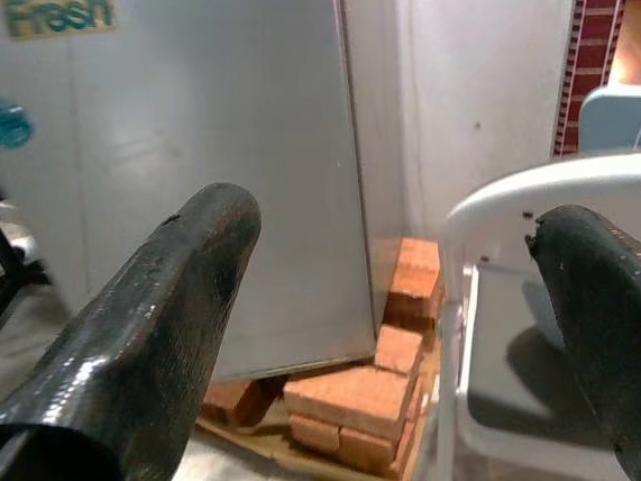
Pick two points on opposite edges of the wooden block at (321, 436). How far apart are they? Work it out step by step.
True size ≈ 9.2 cm
Edge pixels: (291, 428), (340, 442)
Apparent size = sqrt((340 - 291)^2 + (442 - 428)^2) = 51 px
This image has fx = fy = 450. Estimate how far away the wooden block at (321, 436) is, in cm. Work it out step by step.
Distance = focal length * true size / apparent size = 450 * 9.2 / 51 = 81.2 cm
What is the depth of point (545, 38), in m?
0.80
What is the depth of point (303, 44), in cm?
48.9
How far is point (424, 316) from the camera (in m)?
0.92
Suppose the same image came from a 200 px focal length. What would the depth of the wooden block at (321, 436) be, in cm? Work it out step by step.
Distance = focal length * true size / apparent size = 200 * 9.2 / 51 = 36.1 cm
